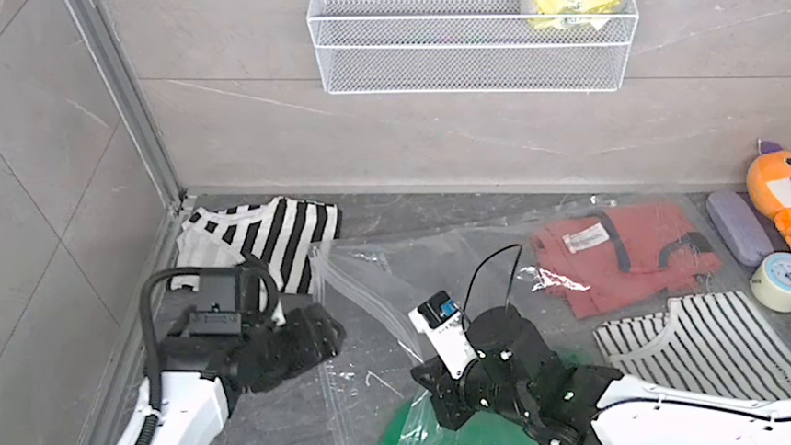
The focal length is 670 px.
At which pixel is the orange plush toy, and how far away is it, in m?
(783, 188), 1.129 m
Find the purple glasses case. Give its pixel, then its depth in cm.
(733, 217), 115.7 cm
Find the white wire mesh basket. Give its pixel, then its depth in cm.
(526, 28), 90.8 cm
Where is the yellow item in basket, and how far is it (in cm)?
(553, 4), 85.6 cm
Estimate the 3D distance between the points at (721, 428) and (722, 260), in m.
0.644
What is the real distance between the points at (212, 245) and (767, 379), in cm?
90.5
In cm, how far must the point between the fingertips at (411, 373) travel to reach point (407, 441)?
8.4
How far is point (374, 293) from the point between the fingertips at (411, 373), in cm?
12.2
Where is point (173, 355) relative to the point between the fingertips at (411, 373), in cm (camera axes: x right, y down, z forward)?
-19.2, -6.2, -24.6
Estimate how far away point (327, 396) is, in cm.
96.5
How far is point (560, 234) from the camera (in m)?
1.129
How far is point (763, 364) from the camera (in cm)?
99.5
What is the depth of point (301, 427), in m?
0.946
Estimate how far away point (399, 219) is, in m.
1.192
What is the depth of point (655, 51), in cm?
105.3
